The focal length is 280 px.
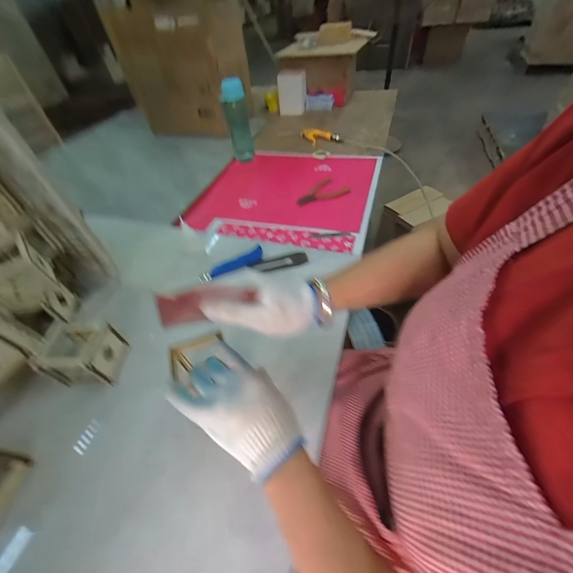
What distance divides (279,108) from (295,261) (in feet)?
3.260

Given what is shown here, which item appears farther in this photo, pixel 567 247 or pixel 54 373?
pixel 54 373

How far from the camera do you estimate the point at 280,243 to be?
26.26 inches

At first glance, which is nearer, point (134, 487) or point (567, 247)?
point (567, 247)

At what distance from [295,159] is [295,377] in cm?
81.1

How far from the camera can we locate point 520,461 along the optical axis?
134 millimetres

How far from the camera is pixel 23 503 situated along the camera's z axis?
1.155 ft

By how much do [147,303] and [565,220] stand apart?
637 millimetres

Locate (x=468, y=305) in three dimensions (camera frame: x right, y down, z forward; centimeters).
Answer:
(13.2, 1.4, 19.9)

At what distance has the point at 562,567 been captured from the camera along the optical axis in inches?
4.33

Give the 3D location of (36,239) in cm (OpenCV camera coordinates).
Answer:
(-48.7, -9.1, 53.6)

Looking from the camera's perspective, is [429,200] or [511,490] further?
[429,200]

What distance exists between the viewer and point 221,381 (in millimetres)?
326

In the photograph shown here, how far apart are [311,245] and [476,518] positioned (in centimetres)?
55.6

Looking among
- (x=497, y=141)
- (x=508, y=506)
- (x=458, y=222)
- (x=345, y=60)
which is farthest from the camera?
(x=497, y=141)

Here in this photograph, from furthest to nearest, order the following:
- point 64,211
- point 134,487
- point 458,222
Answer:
point 64,211 > point 134,487 > point 458,222

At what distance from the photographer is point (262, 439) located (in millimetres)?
290

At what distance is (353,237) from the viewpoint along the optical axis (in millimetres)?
664

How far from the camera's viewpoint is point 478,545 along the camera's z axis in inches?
5.51

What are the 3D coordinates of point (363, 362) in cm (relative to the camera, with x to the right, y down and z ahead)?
(13.9, 13.7, 49.8)

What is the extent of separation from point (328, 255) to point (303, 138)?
0.668 m

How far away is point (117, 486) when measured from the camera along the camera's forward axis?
36.3cm
